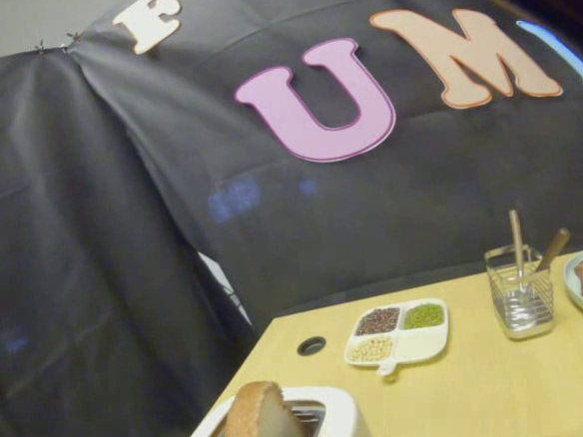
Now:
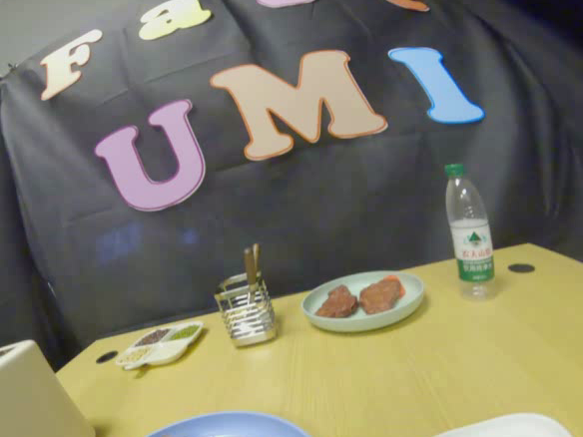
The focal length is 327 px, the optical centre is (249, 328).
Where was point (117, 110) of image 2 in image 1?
[251, 52]
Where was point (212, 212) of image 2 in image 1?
[409, 163]
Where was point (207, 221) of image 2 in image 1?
[405, 174]
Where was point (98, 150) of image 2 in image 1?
[240, 95]
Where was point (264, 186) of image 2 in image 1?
[463, 138]
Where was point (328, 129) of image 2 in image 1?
[517, 85]
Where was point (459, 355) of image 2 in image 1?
out of view
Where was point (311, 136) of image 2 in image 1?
[505, 89]
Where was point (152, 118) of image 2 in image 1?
[307, 57]
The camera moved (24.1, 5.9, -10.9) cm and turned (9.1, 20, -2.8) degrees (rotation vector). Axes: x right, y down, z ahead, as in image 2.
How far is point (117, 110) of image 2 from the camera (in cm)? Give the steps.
In image 1: (251, 52)
Lens distortion: too large to triangulate
Depth by eye ≈ 68.3 cm
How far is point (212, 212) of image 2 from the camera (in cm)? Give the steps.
In image 1: (409, 163)
Lens distortion: too large to triangulate
Depth by eye ≈ 78.3 cm
